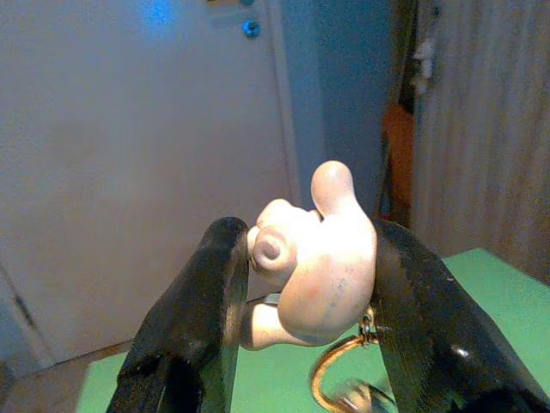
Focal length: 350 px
Query: camera to the surface at x=54, y=356 distance pls
Round it.
Result: Roughly 39 inches.
Query: In this picture, how far from the camera is the pale pink figure-shaped key fob at pixel x=313, y=259? Round it.
Result: Roughly 3 inches.
Query: please estimate depth for the surface at x=209, y=243
Round it.
Result: Roughly 3 inches.
Query: Depth of the surface at x=9, y=230 from the viewer? Round it.
Result: Roughly 34 inches.
Query: I need to know which is nearer the camera, the surface at x=76, y=144 or the surface at x=335, y=286.
Result: The surface at x=335, y=286.
Query: I want to know how far the surface at x=9, y=230 is from the pale pink figure-shaped key fob at pixel x=313, y=259. Round it.
Result: Roughly 40 inches.
